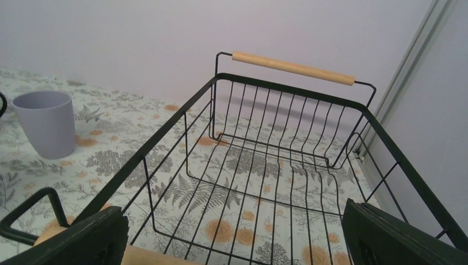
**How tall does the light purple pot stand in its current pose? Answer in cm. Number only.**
11

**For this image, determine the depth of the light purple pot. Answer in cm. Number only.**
37

